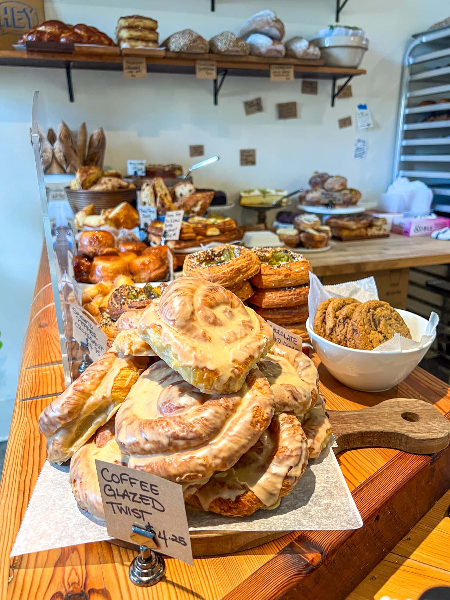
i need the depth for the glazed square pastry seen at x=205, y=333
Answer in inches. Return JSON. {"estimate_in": 21.5}
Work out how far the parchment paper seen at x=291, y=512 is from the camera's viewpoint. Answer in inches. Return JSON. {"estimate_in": 21.9}
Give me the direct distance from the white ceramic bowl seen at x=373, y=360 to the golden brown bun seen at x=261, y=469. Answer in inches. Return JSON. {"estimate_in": 10.5}
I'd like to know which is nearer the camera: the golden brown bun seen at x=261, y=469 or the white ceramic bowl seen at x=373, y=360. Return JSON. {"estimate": "golden brown bun"}
